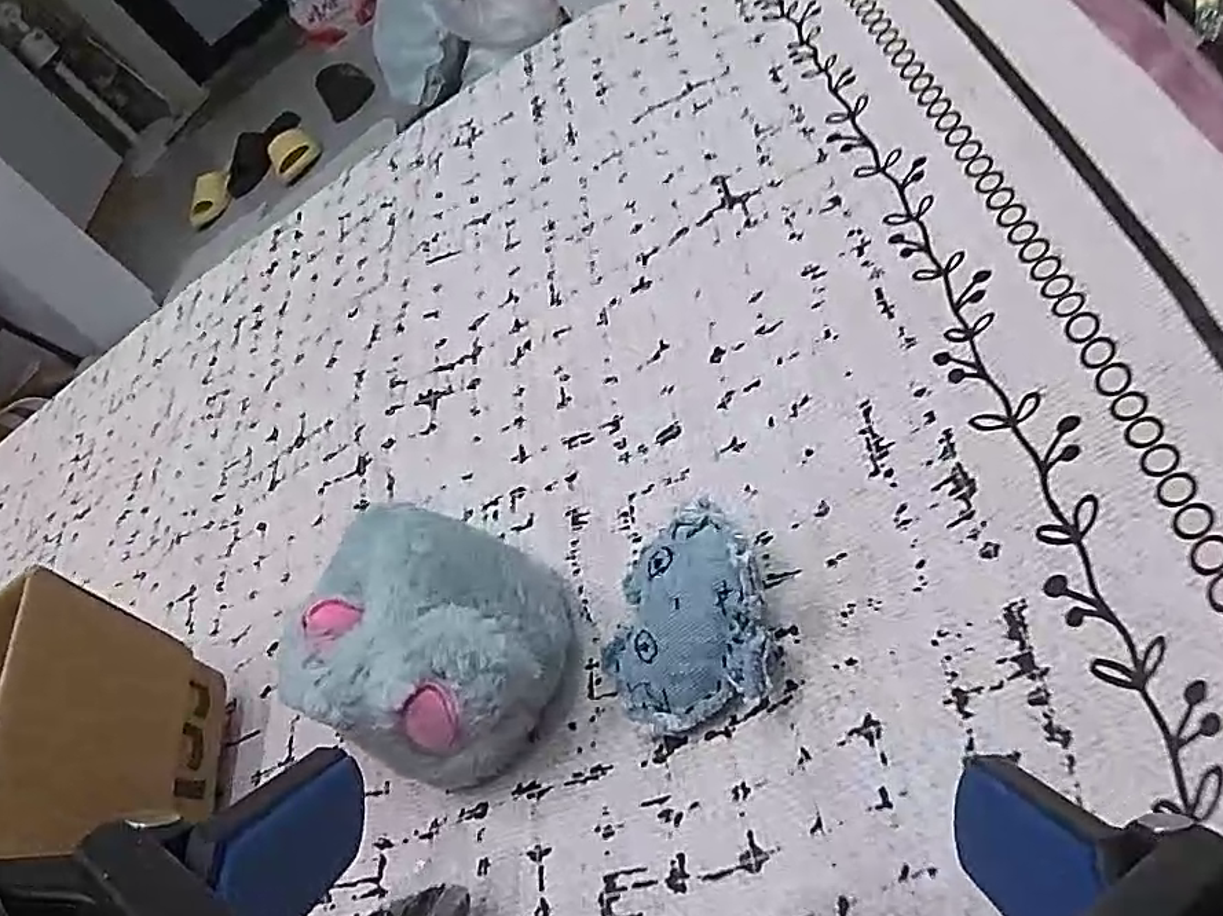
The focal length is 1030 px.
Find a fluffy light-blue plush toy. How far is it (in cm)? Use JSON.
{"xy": [429, 642], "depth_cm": 27.5}
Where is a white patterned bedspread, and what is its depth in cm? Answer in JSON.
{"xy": [834, 240], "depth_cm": 36.3}
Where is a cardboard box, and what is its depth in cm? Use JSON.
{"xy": [55, 717], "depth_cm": 30.2}
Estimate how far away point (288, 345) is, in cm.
56.5
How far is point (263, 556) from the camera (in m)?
0.453
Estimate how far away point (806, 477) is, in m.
0.312
